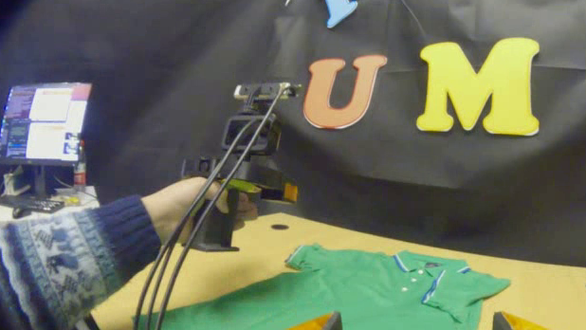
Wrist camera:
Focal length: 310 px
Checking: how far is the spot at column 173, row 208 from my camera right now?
0.337 m
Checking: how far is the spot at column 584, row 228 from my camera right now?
0.451 m
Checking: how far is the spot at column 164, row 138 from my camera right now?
1.113 m
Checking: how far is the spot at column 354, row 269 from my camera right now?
0.549 m
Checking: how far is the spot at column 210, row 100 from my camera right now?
1.066 m
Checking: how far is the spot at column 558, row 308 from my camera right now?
0.295 m
